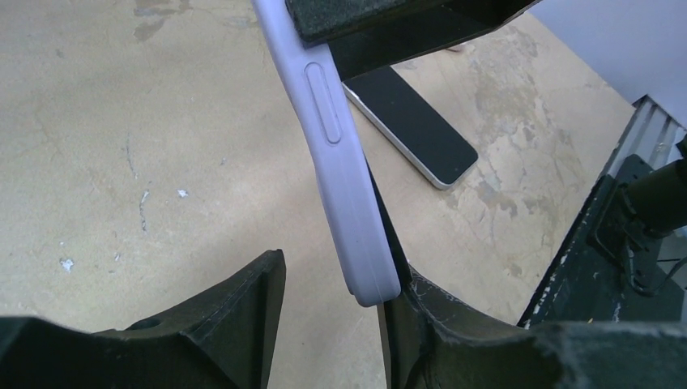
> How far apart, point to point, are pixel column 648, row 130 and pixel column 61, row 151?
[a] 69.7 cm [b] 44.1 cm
[a]
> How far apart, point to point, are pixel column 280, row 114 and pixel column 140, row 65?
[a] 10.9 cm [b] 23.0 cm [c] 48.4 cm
[a]
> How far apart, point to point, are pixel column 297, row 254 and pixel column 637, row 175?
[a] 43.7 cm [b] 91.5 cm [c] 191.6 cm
[a]
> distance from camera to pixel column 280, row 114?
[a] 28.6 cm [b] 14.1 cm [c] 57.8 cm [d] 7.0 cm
[a]
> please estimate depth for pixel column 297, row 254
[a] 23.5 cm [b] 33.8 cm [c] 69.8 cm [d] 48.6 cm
[a]
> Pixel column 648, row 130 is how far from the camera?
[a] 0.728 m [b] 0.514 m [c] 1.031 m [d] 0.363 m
[b]
